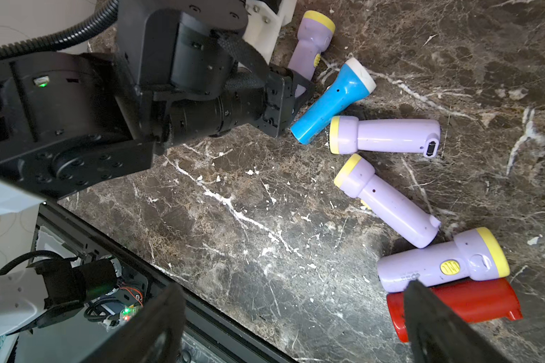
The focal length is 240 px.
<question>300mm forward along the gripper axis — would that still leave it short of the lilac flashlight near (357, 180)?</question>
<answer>No.</answer>
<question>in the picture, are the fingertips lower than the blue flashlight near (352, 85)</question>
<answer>Yes.</answer>
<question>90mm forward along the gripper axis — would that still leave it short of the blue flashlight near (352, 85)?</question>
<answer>Yes.</answer>
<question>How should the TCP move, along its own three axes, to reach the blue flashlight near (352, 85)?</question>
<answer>Right: 2.7in, up: 1.3in, forward: 9.0in.</answer>
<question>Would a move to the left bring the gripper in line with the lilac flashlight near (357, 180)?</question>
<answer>No.</answer>
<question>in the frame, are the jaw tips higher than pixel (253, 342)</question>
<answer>Yes.</answer>
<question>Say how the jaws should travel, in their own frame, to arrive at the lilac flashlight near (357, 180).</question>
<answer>Right: 2.9in, down: 2.2in, forward: 6.9in.</answer>
